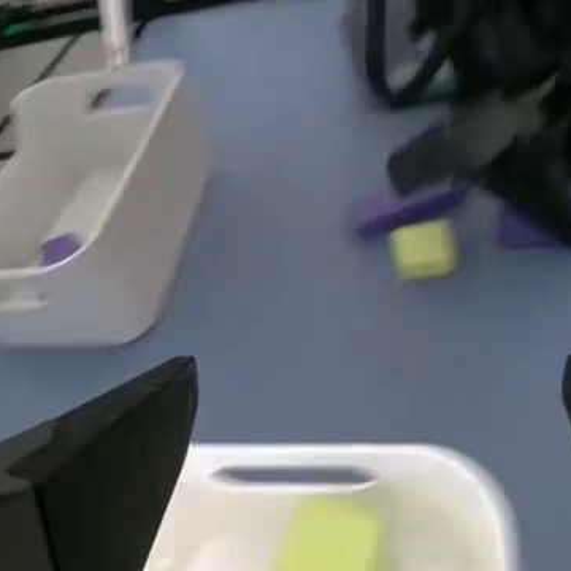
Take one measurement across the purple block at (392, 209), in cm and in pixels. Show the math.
True span ~ 6.4 cm
Endpoints: (356, 222), (454, 188)
Apparent span = sqrt((454 - 356)**2 + (222 - 188)**2) = 104 px
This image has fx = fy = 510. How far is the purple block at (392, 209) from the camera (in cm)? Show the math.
Distance = focal length * true span / apparent span = 510 * 6.4 / 104 = 31.4 cm
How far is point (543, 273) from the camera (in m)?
0.286
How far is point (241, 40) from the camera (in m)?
0.548
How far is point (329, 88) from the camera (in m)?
0.454
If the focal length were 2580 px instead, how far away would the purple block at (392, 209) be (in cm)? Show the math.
Distance = focal length * true span / apparent span = 2580 * 6.4 / 104 = 158.8 cm
